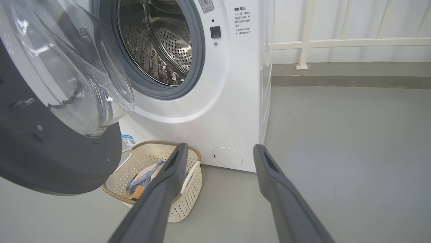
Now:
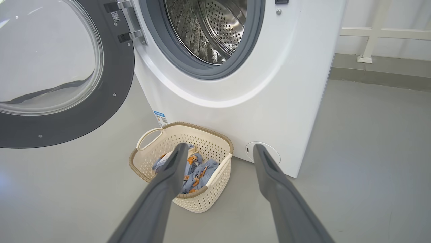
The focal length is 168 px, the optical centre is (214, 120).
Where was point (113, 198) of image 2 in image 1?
[88, 228]
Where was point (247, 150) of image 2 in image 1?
[214, 156]
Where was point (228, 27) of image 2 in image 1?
[182, 51]
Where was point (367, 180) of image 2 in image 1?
[313, 164]
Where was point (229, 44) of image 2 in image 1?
[186, 66]
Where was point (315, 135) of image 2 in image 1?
[270, 135]
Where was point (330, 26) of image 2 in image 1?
[252, 52]
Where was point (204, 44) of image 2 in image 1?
[162, 67]
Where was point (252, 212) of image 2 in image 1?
[224, 211]
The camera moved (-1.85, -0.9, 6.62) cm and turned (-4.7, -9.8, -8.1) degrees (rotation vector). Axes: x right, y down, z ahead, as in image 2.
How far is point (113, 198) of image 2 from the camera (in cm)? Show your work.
Match in image 1: (88, 228)
Lens distortion: too large to triangulate
Estimated depth ≈ 53.6 cm
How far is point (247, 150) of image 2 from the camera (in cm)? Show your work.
Match in image 1: (214, 156)
Lens distortion: small
Corrected for the turn = (214, 156) rotated by (4.7, 9.8, 8.1) degrees = (239, 144)
Disparity in x = 239 − 247 = -8 px, too small to triangulate
Estimated depth ≈ 51.1 cm
